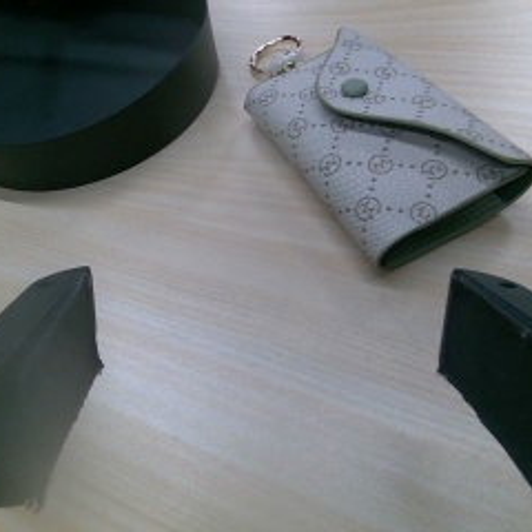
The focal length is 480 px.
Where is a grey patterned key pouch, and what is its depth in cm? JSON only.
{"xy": [411, 167], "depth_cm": 16.7}
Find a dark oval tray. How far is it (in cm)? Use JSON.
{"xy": [27, 94], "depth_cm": 27.3}
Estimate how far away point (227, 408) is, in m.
0.153
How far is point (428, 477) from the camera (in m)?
0.132
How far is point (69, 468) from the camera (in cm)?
15.1
